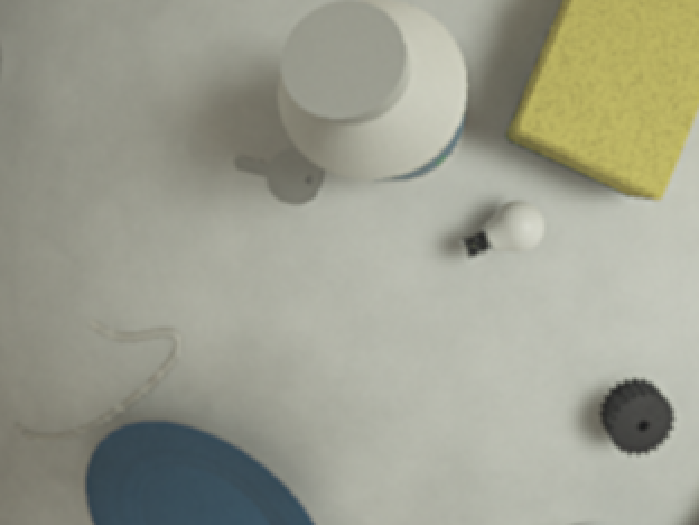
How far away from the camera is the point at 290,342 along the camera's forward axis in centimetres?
25.9

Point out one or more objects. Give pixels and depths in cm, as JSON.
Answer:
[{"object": "plate", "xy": [193, 512], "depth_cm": 28.9}, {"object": "sponge", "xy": [623, 68], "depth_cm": 16.9}, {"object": "key", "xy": [287, 176], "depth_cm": 24.2}, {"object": "gear", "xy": [635, 407], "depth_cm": 20.4}, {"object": "bottle", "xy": [366, 75], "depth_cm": 11.4}, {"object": "bulb", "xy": [507, 229], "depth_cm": 20.6}]

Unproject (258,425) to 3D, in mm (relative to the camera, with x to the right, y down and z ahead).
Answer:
(-53, 89, 271)

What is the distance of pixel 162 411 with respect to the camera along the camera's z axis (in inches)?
11.20

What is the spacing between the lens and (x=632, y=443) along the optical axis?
0.679 feet

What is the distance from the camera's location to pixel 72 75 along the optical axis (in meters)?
0.263

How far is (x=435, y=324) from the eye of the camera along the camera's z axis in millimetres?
241

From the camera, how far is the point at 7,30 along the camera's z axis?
10.64 inches

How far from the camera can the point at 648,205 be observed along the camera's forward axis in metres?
0.210

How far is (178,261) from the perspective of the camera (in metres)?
0.265

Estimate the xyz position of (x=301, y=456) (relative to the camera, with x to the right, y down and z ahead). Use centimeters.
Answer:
(-2.9, 10.8, 26.9)
